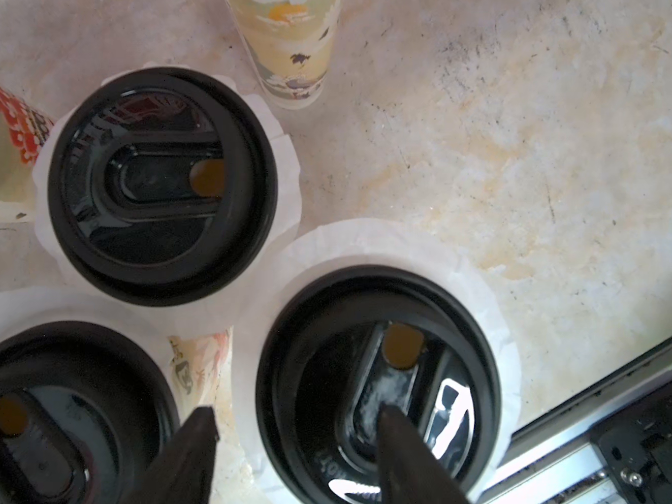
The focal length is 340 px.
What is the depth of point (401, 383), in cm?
11.7
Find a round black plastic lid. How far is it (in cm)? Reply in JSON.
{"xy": [374, 339], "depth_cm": 11.6}
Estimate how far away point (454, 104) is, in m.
0.312
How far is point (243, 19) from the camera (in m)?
0.191
